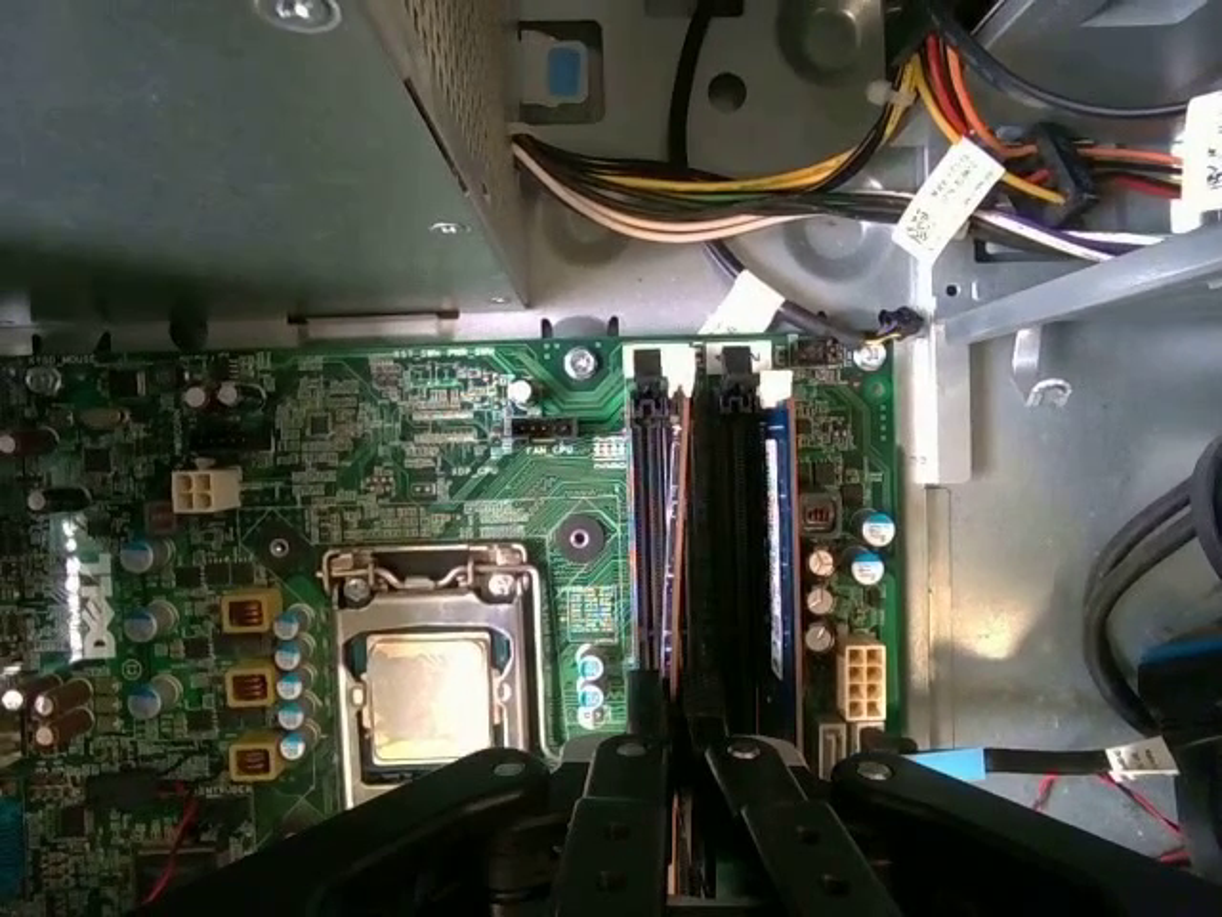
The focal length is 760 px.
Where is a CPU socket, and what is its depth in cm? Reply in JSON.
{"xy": [434, 619], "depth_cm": 18.4}
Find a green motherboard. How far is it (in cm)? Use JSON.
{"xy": [302, 577], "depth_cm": 18.7}
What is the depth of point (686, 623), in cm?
16.0
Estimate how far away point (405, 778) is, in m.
0.19
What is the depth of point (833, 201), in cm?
18.5
